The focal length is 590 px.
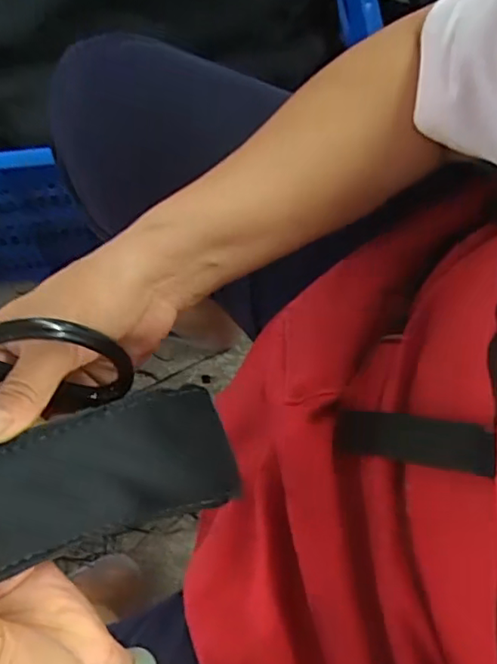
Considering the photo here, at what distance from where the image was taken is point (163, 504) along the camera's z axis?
29.0 centimetres

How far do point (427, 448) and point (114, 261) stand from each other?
175 mm

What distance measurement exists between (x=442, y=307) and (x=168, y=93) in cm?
24.9

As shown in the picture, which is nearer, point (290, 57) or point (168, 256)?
point (168, 256)

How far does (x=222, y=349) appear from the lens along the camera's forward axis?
0.86 m

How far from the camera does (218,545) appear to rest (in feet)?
1.26

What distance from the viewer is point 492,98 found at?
0.31 metres

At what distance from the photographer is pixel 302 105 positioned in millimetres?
356

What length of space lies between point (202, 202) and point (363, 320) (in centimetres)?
12.7

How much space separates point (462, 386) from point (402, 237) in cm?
13.5

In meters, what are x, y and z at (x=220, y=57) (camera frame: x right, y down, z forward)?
(-0.037, -0.324, 0.730)

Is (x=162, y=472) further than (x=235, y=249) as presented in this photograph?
No

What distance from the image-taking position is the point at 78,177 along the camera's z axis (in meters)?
0.47

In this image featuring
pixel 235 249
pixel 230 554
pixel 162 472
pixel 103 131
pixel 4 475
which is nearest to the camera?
pixel 4 475

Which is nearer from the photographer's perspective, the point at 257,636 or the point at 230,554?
the point at 257,636

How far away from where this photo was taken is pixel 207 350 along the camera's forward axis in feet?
2.82

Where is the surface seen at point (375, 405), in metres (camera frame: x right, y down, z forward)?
(0.069, 0.042, 0.339)

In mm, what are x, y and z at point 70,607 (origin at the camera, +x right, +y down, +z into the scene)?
(-86, 134, 271)

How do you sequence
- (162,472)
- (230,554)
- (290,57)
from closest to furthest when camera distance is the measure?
1. (162,472)
2. (230,554)
3. (290,57)

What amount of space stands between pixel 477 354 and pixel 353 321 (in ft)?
0.30

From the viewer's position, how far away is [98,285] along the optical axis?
27.9 cm

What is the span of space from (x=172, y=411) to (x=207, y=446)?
0.03m

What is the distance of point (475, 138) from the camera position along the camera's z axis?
339mm
